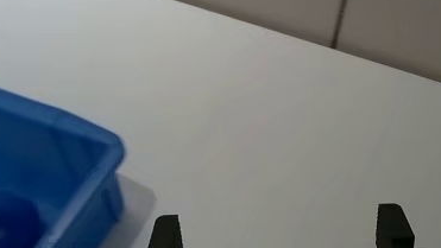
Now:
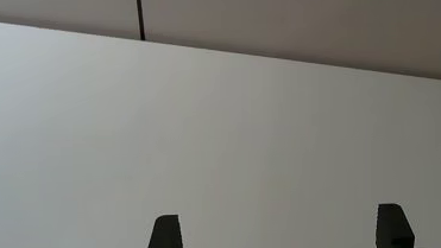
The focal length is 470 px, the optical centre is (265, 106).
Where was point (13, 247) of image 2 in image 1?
[205, 237]
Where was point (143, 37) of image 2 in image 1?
[334, 45]
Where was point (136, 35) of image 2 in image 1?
[327, 41]
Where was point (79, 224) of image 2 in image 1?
[266, 228]
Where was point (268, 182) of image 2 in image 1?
out of view
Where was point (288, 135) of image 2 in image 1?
out of view
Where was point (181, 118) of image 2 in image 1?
[369, 138]
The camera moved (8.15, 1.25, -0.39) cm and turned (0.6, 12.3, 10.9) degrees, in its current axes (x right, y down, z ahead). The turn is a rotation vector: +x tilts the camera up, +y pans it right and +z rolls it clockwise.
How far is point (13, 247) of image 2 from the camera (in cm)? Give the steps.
In image 1: (205, 237)
Lens distortion: small
Corrected for the turn = (205, 237) rotated by (-0.6, -12.3, -10.9) degrees = (127, 268)
Shift in x = 127 − 13 = 114 px
Pixels from centre = 127 − 265 = -138 px
Depth = (focal length × move right − pixels from centre × move ahead) / shift = (470 × 8.15 − (-138) × (-0.39)) / 114 = (3830.5 − 53.82) / 114 = 3776.68 / 114 = 33.1 cm
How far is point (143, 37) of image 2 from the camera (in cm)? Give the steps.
In image 1: (334, 45)
Lens distortion: small
Corrected for the turn = (334, 45) rotated by (-0.6, -12.3, -10.9) degrees = (221, 48)
Shift in x = 221 − 143 = 78 px
Pixels from centre = 221 − 265 = -44 px
Depth = (focal length × move right − pixels from centre × move ahead) / shift = (470 × 8.15 − (-44) × (-0.39)) / 78 = (3830.5 − 17.16) / 78 = 3813.34 / 78 = 48.9 cm
